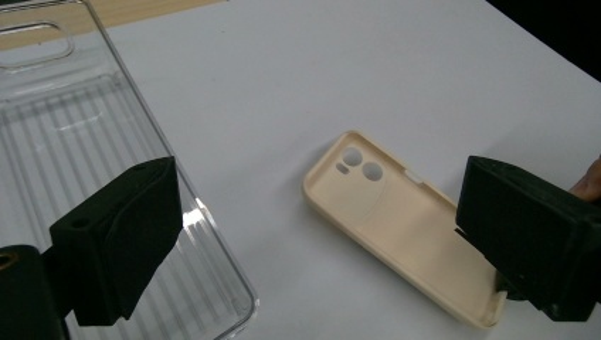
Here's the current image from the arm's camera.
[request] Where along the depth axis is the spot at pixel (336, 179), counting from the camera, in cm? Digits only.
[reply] 27.3
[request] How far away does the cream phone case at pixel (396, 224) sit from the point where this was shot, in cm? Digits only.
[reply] 26.2
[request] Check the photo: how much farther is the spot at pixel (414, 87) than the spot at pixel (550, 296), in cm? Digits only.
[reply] 29.1
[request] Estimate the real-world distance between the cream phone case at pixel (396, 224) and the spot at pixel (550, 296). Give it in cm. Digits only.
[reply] 19.7
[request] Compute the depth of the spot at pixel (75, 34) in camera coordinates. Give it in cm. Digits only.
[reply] 30.0
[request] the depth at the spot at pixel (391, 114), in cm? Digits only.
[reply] 32.9
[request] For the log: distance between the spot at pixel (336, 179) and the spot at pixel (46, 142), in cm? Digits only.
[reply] 23.5
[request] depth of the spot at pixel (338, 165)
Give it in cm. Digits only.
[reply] 28.1
